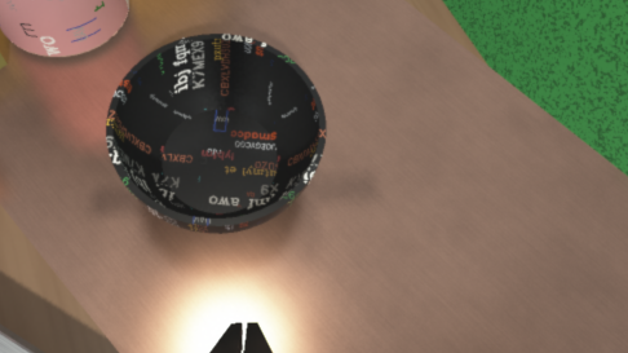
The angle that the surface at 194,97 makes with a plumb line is 37 deg.
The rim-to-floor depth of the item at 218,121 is 0.039 meters.
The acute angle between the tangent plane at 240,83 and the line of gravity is 30 deg.
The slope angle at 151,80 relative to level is 79 deg.
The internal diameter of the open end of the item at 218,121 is 0.090 meters.
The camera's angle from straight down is 25 deg.
